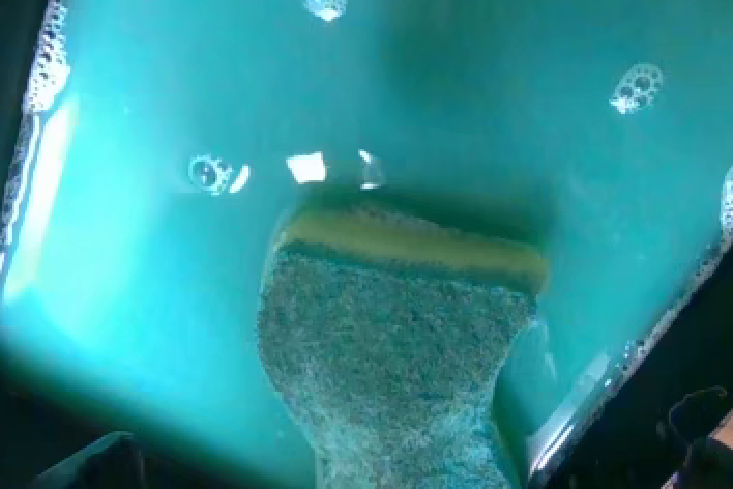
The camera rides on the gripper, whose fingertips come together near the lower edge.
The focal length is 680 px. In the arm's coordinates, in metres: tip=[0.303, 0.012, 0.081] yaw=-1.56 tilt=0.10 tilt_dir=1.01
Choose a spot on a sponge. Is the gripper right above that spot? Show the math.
Sponge: pixel (398, 297)
Spot straight below the gripper: (431, 276)
Offset right in the image ≈ -0.007 m
Offset up in the image ≈ -0.005 m
Image right, in the arm's axes = (cos(yaw), sin(yaw)) = (cos(-1.56), sin(-1.56)) = (0.011, -1.000)
Image up, in the arm's axes = (-sin(yaw), cos(yaw)) = (1.000, 0.011)
Move = offset right × image right + offset up × image up = -0.007 × (0.011, -1.000) + (-0.005) × (1.000, 0.011) = (-0.005, 0.007) m
Target = tip + move = (0.303, 0.012) + (-0.005, 0.007) = (0.298, 0.019) m
Distance to move = √((-0.005)² + 0.007²) = 0.009 m
Lined up (within 0.02 m)? 0.009 < 0.02, so yes
